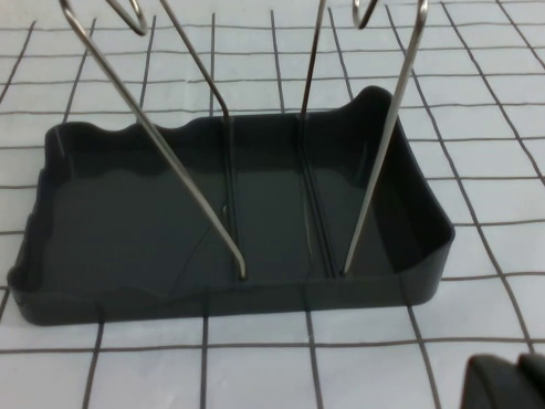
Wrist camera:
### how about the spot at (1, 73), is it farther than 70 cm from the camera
no

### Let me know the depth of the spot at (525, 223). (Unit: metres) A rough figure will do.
approximately 0.37 m

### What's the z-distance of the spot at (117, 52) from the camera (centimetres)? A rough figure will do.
approximately 50 cm

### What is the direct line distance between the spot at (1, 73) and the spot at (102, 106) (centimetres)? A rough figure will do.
approximately 9 cm

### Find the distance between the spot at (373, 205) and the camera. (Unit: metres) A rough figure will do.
approximately 0.37 m

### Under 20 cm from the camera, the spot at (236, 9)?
no

